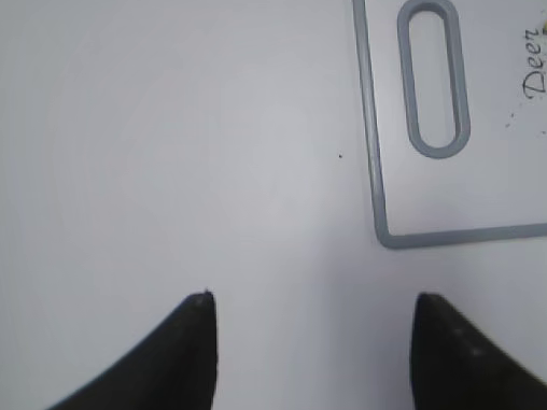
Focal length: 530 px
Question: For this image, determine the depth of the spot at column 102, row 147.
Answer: About 15.5 inches from the camera.

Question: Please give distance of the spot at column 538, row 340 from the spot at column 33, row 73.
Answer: About 15.8 inches.

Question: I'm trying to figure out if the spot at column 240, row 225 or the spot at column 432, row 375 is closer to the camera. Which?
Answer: The spot at column 432, row 375.

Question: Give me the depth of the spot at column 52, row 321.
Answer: Looks like 15.7 inches.

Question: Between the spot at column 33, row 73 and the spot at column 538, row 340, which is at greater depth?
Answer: The spot at column 33, row 73 is the more distant one.

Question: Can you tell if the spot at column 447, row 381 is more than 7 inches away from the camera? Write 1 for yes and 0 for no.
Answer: 0

